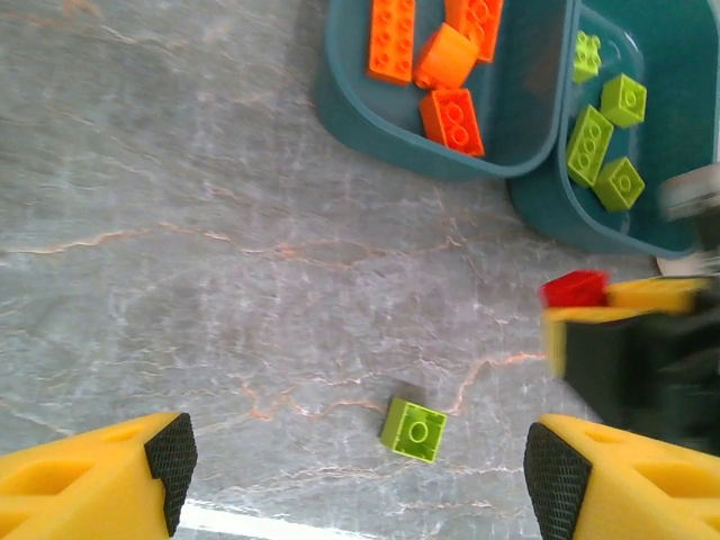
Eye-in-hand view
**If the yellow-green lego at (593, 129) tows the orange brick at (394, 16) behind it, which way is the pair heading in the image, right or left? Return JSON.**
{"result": "right"}

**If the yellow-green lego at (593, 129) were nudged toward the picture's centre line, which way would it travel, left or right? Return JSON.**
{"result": "left"}

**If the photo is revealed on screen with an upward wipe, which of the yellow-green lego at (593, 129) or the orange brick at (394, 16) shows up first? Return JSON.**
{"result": "the yellow-green lego"}

